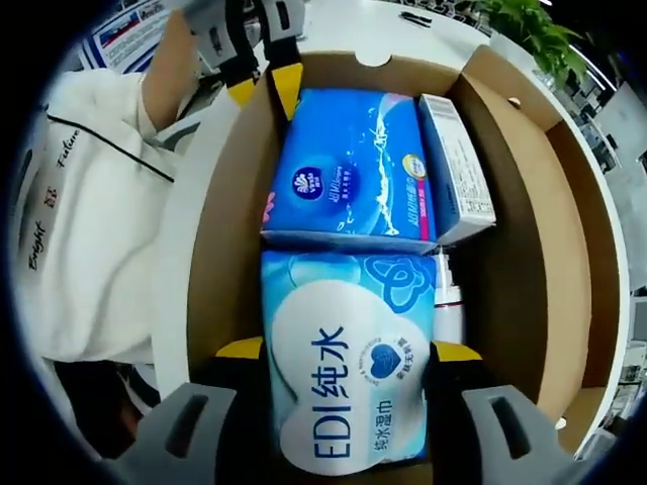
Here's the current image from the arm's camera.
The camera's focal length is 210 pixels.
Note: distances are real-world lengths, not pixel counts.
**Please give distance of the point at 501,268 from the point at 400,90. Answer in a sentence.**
The distance separating the point at 501,268 and the point at 400,90 is roughly 16.0 cm.

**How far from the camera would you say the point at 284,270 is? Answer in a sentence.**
From the look of it, the point at 284,270 is 10.3 cm from the camera.

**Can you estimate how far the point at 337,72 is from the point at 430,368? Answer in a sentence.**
The 3D distance between the point at 430,368 and the point at 337,72 comes to 20.6 cm.

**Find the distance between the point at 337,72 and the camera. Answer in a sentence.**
The camera's distance to the point at 337,72 comes out to 12.7 cm.

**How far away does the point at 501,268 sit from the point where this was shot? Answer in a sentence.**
The point at 501,268 is at a depth of 10.3 cm.

